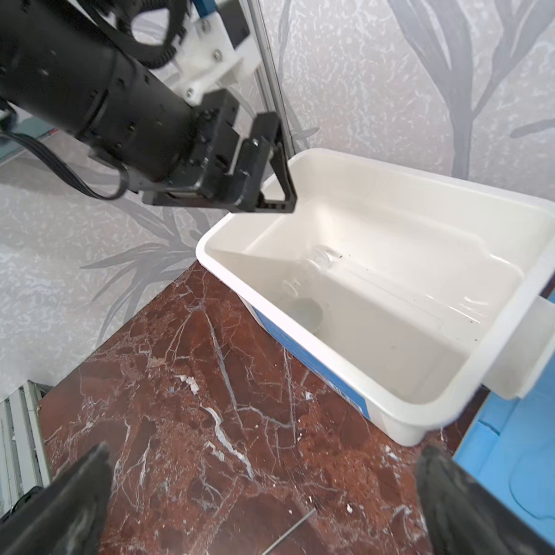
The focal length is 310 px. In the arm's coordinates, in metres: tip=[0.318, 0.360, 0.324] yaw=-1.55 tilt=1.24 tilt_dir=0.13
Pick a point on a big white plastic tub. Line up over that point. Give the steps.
Big white plastic tub: at (392, 282)
Spot straight below the gripper: (358, 552)
Error right in the picture ≈ 0.119 m
Error up in the picture ≈ 0.296 m
Picture right, in the arm's axes = (cos(yaw), sin(yaw)) = (cos(-1.55), sin(-1.55)) = (0.021, -1.000)
Picture up, in the arm's axes = (-sin(yaw), cos(yaw)) = (1.000, 0.021)
Move = error right * picture right + error up * picture up = 0.119 * (0.021, -1.000) + 0.296 * (1.000, 0.021) = (0.298, -0.113) m
New position = tip + move = (0.318, 0.360) + (0.298, -0.113) = (0.616, 0.247) m
Length of the move = sqrt(0.298^2 + (-0.113)^2) = 0.319 m
Lined up already (within 0.02 m)? 0.319 >= 0.02, so no
